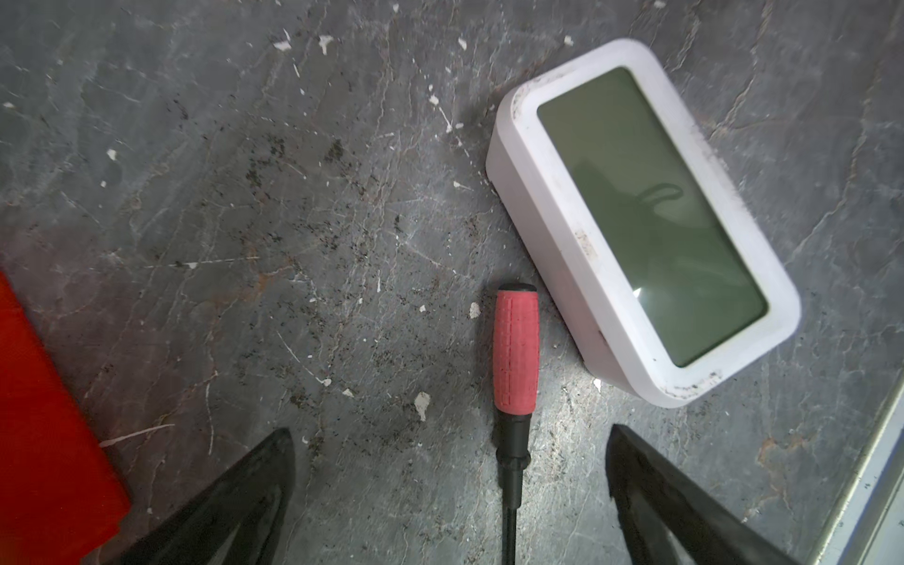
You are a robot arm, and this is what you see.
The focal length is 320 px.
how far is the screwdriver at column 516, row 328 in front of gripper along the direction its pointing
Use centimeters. Around 5.5 cm to go.
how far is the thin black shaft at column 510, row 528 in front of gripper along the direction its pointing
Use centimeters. Around 2.3 cm to go.
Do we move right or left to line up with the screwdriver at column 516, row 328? Right, judging by the image.
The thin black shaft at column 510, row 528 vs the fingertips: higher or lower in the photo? In the photo, the thin black shaft at column 510, row 528 appears lower than the fingertips.
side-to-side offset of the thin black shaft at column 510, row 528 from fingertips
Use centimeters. Best guess: 3.0 cm to the right.
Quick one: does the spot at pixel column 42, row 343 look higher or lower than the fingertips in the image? The spot at pixel column 42, row 343 is higher in the image.
